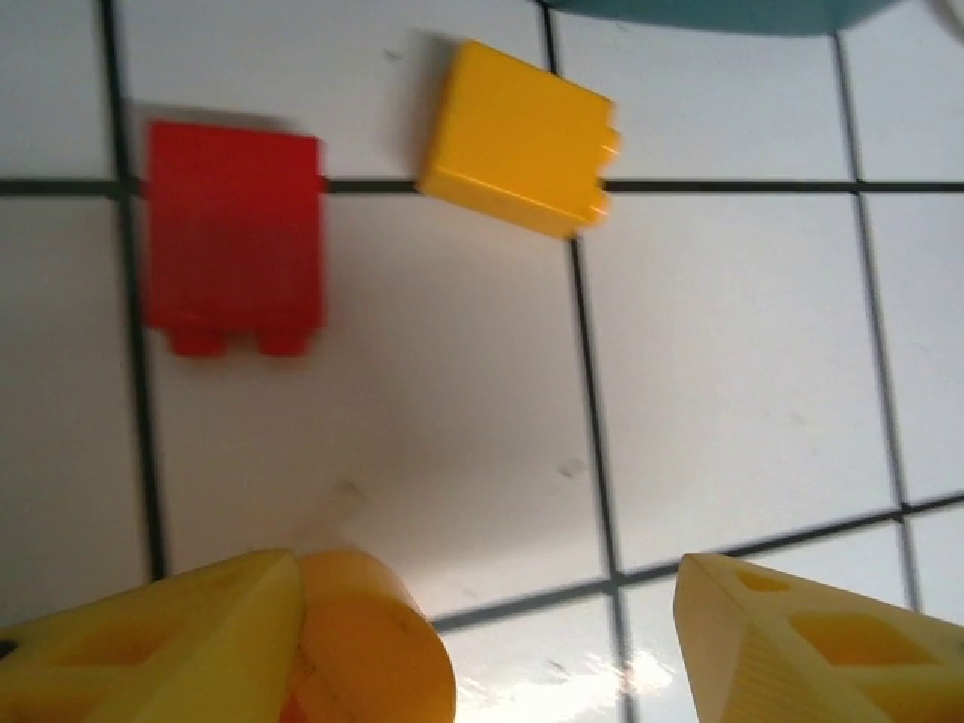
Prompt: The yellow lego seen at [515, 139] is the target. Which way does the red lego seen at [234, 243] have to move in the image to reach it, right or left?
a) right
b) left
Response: a

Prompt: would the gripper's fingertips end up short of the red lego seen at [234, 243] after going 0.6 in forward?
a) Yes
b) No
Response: a

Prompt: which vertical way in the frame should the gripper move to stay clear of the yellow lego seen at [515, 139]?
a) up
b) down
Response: b

